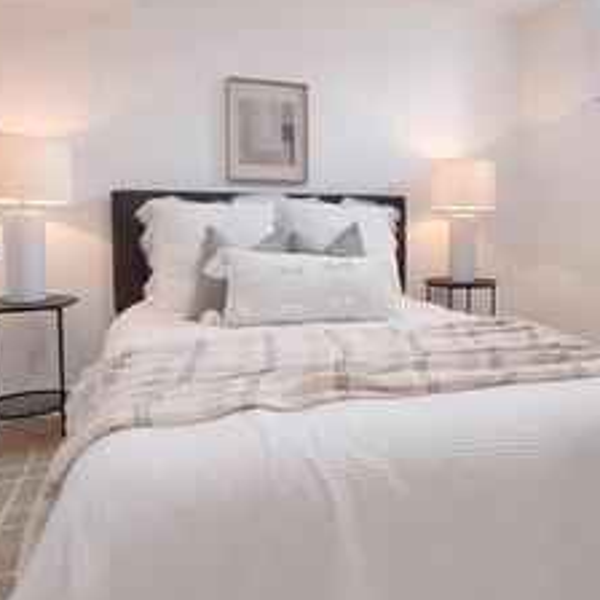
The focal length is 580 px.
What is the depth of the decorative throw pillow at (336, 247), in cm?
265.0
